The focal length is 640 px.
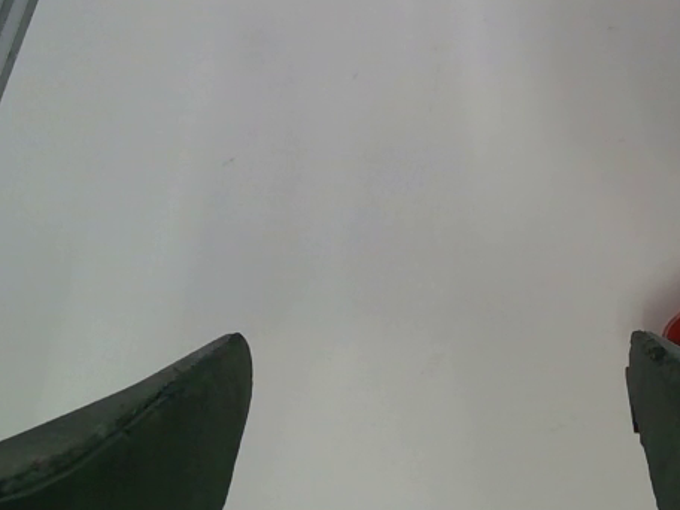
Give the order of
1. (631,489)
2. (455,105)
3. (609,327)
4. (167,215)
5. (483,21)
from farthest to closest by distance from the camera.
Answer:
(483,21) → (455,105) → (167,215) → (609,327) → (631,489)

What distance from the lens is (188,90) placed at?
476 mm

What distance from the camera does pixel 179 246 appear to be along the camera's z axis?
1.396 ft

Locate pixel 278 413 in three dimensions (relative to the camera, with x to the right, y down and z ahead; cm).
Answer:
(-3.4, 9.2, 37.9)

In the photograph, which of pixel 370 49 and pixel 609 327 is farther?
pixel 370 49

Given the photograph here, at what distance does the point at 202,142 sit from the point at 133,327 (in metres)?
0.134

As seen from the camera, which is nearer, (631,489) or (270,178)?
(631,489)

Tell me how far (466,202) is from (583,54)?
169 millimetres

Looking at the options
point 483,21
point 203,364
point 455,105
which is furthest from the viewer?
point 483,21

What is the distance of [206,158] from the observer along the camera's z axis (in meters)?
0.452

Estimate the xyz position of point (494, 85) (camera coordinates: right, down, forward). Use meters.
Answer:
(0.116, -0.127, 0.472)

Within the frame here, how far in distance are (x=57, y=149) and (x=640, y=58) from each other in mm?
432

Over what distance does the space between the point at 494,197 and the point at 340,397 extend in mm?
171

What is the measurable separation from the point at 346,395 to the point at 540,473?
0.402 feet

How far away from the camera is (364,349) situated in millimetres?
392

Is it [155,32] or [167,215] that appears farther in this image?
[155,32]

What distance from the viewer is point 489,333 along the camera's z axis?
39.3 cm

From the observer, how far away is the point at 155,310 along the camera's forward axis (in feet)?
1.338

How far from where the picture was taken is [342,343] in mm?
395

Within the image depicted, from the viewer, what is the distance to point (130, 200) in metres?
0.440

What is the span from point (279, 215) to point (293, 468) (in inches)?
6.34

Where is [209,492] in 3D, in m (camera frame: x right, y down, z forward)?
(-0.024, 0.045, 0.125)

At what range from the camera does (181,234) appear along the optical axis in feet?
1.407
